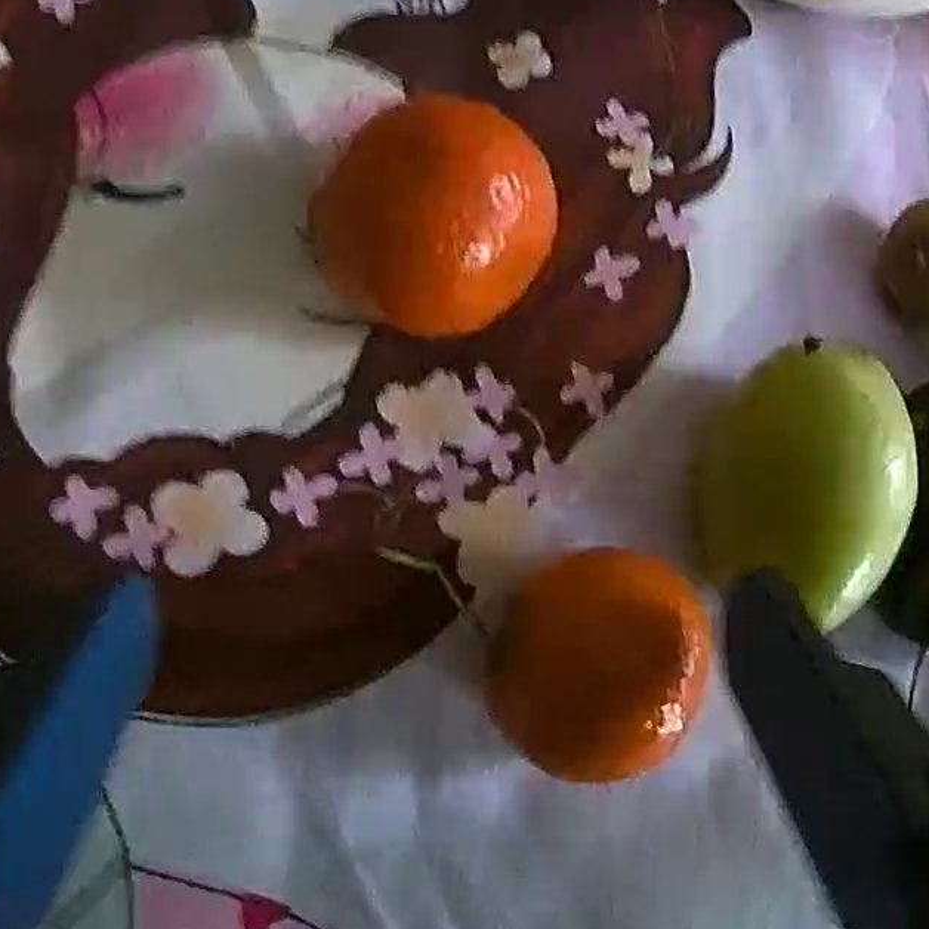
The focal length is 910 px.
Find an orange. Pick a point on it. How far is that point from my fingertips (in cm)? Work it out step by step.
Where the fingertips would meet: at (427, 576), depth ≈ 13.1 cm
Orange: at (437, 209), depth ≈ 13.8 cm
Forward = object depth − fingertip depth = 13.8 − 13.1 = 0.7 cm
Right of the fingertips ≈ 0.1 cm
Down from the fingertips ≈ -5.5 cm
Total distance = √(forward² + right² + down²) = √(0.7² + 0.1² + (-5.5)²) = 5.5 cm
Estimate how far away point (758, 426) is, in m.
0.146
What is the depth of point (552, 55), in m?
0.185
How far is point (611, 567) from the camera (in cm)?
13.1
